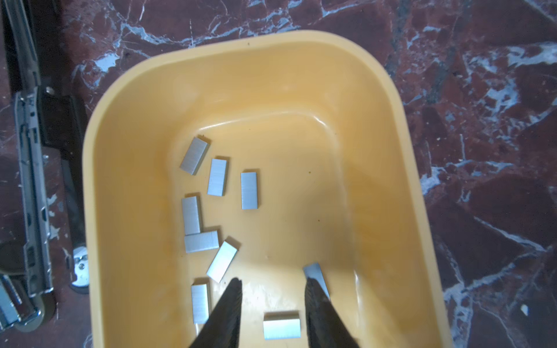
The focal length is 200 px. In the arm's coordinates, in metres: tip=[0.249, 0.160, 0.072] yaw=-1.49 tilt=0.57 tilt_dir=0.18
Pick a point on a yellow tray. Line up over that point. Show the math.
Yellow tray: at (291, 99)
Going straight down, the gripper lands at: (274, 252)
Error right in the picture ≈ 0.014 m
Error up in the picture ≈ 0.112 m
Picture right, in the arm's axes = (cos(yaw), sin(yaw)) = (cos(-1.49), sin(-1.49)) = (0.081, -0.997)
Picture up, in the arm's axes = (-sin(yaw), cos(yaw)) = (0.997, 0.081)
Move = error right × picture right + error up × picture up = 0.014 × (0.081, -0.997) + 0.112 × (0.997, 0.081) = (0.113, -0.005) m
Goal = tip + move = (0.249, 0.160) + (0.113, -0.005) = (0.362, 0.155) m
Length of the move = √(0.113² + (-0.005)²) = 0.113 m
Lined up before the move (within 0.02 m)? 0.113 ≥ 0.02, so no
